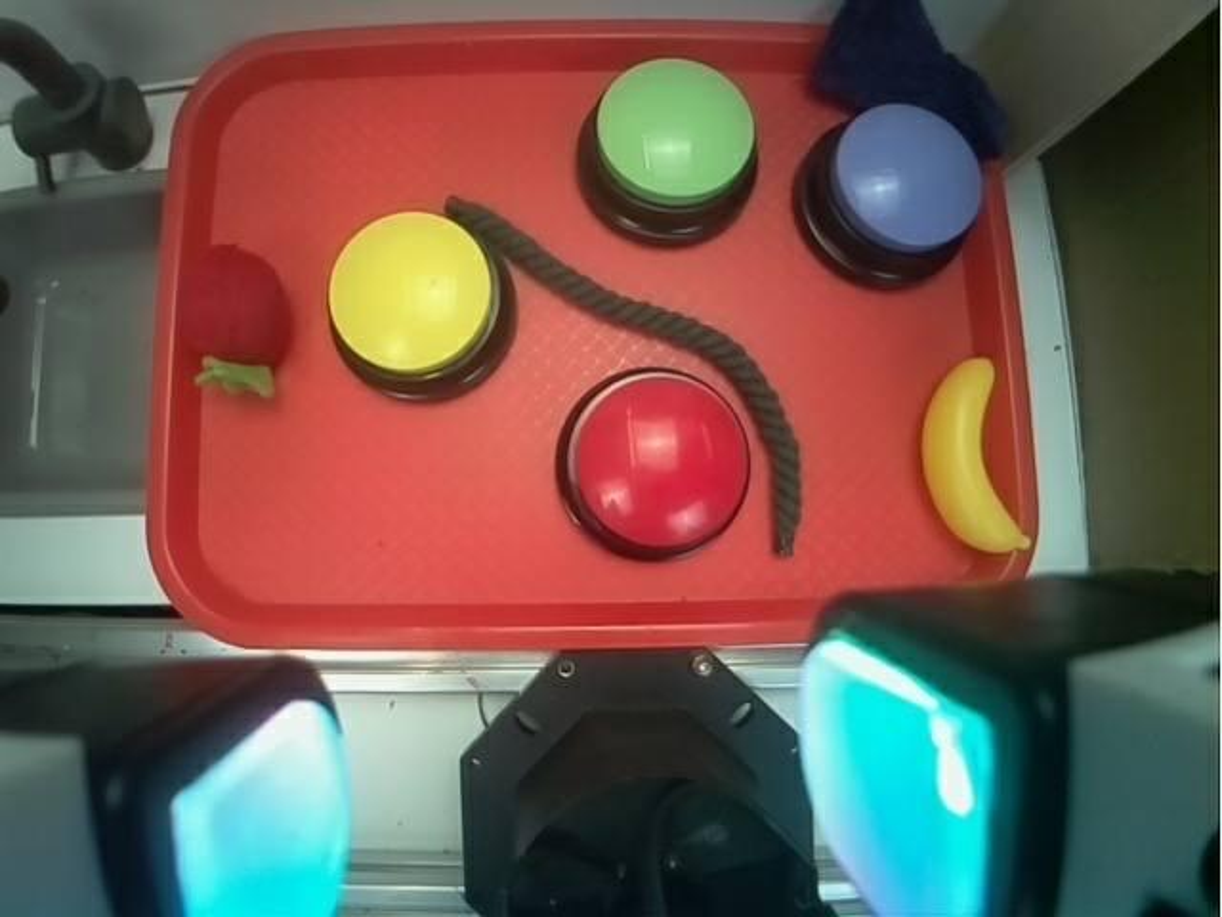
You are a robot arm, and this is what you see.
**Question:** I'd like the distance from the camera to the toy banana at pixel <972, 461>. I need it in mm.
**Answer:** 263 millimeters, roughly.

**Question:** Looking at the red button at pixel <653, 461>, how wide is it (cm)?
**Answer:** 7.9 centimeters wide.

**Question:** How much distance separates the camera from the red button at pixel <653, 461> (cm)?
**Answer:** The camera is 25.0 centimeters from the red button at pixel <653, 461>.

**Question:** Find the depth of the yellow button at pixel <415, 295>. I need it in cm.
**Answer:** The yellow button at pixel <415, 295> sits about 25.5 centimeters away.

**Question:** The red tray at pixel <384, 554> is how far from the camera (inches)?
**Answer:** 11.0 inches, roughly.

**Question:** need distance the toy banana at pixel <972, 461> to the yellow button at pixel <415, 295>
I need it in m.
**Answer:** Close to 0.245 meters.

